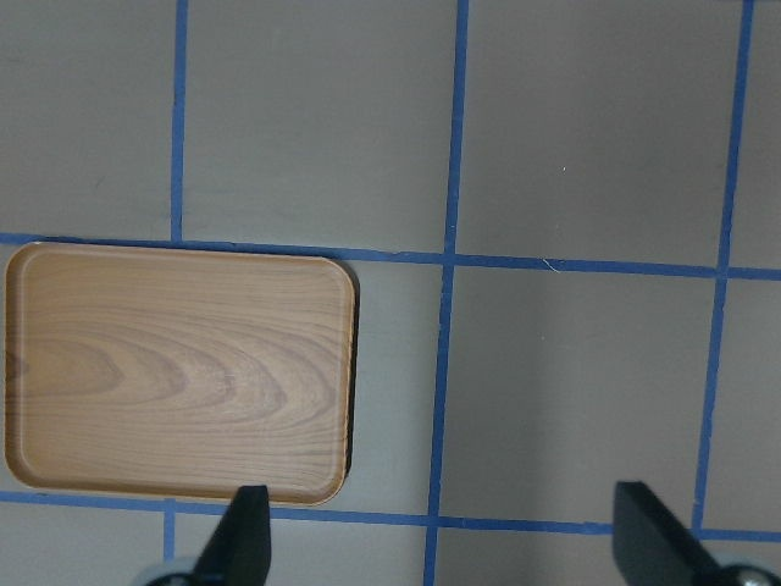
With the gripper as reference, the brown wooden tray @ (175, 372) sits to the left.
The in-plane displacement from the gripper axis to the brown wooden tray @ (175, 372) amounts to 21 centimeters to the left and 5 centimeters down.
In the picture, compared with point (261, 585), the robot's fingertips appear higher.
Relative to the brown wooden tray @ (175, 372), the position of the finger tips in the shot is lower.
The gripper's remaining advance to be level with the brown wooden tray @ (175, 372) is 35 centimeters.
